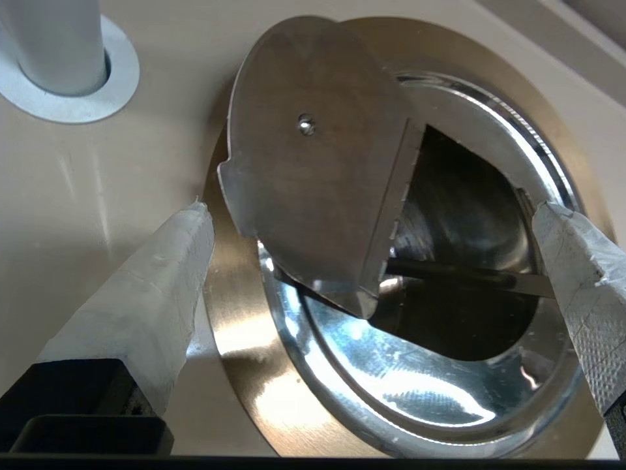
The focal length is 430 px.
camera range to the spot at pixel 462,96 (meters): 0.290
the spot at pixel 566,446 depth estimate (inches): 9.8
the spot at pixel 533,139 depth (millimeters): 301
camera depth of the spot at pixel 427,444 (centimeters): 21.1
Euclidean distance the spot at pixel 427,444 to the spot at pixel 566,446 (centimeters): 10.9
